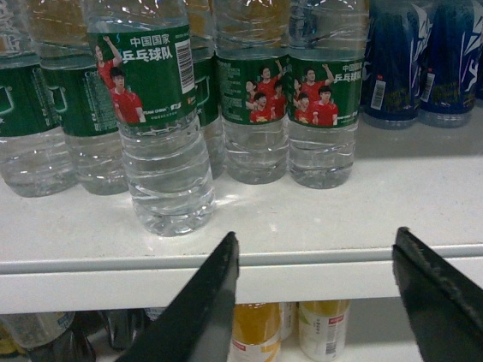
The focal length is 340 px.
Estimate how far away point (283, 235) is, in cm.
26.2
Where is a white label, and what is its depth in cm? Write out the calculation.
Pixel: (322, 334)
Edge pixels: (299, 332), (345, 335)
Size in the image = sqrt((345 - 299)^2 + (335 - 332)^2) = 46 px
Real size ≈ 6.3 cm
Distance from the camera = focal length * real size / size in the image = 340 * 6.3 / 46 = 46.6 cm
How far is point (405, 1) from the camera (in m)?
0.36
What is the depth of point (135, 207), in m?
0.26
